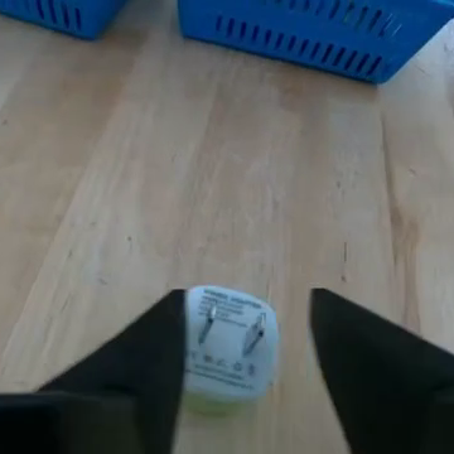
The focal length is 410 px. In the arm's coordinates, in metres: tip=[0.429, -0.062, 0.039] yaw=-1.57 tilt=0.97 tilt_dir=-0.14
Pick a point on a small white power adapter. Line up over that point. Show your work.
Small white power adapter: at (232, 323)
Going straight down, the gripper lands at: (240, 312)
Error right in the image ≈ -0.002 m
Error up in the image ≈ -0.004 m
Image right, in the arm's axes = (cos(yaw), sin(yaw)) = (cos(-1.57), sin(-1.57)) = (0.001, -1.000)
Image up, in the arm's axes = (-sin(yaw), cos(yaw)) = (1.000, 0.001)
Move = error right × image right + error up × image up = -0.002 × (0.001, -1.000) + (-0.004) × (1.000, 0.001) = (-0.004, 0.002) m
Goal = tip + move = (0.429, -0.062) + (-0.004, 0.002) = (0.425, -0.060) m
Distance to move = √((-0.004)² + 0.002²) = 0.004 m
Already lined up (within 0.02 m)? 0.004 < 0.02, so yes
